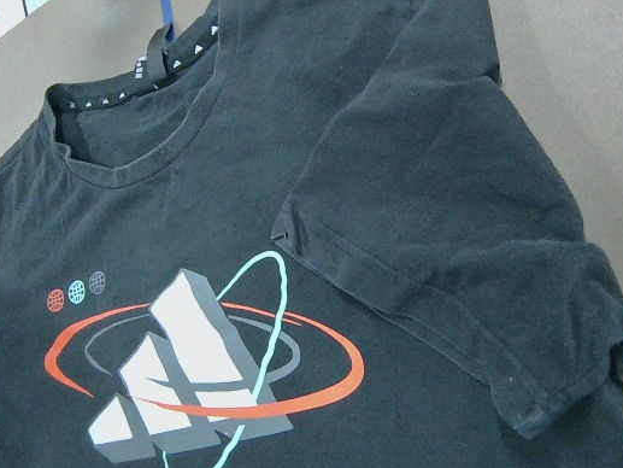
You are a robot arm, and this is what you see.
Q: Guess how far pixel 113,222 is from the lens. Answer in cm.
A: 41.7
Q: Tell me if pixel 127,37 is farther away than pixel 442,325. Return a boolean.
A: true
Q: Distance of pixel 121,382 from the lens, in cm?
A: 38.9
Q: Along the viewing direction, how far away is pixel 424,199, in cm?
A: 29.1
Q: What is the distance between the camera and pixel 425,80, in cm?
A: 29.7
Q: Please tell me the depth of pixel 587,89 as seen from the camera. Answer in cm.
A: 26.9
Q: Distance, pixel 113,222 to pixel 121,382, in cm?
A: 11.6
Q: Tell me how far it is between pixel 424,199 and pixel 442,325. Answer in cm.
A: 6.5
